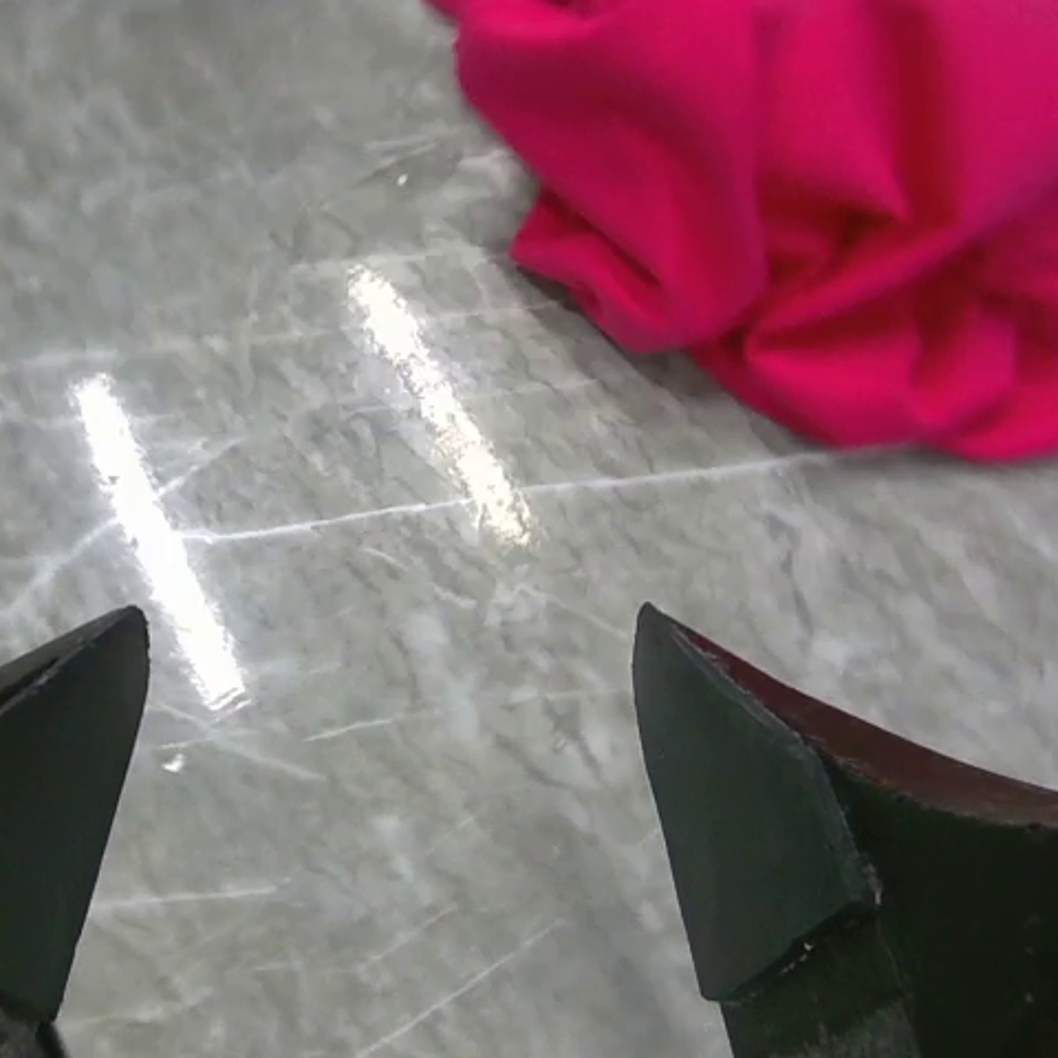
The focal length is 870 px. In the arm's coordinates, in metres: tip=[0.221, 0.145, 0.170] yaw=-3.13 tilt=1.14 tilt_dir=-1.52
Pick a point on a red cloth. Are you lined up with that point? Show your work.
Red cloth: pixel (832, 197)
Going straight down, the gripper lands at: (445, 697)
Error right in the picture ≈ 0.122 m
Error up in the picture ≈ 0.142 m
Picture right, in the arm's axes = (cos(yaw), sin(yaw)) = (cos(-3.13), sin(-3.13)) = (-1.000, -0.012)
Picture up, in the arm's axes = (-sin(yaw), cos(yaw)) = (0.012, -1.000)
Move = error right × picture right + error up × picture up = 0.122 × (-1.000, -0.012) + 0.142 × (0.012, -1.000) = (-0.120, -0.143) m
Goal = tip + move = (0.221, 0.145) + (-0.120, -0.143) = (0.101, 0.002) m
Length of the move = √((-0.120)² + (-0.143)²) = 0.187 m
Lined up (within 0.02 m)? 0.187 ≥ 0.02, so no
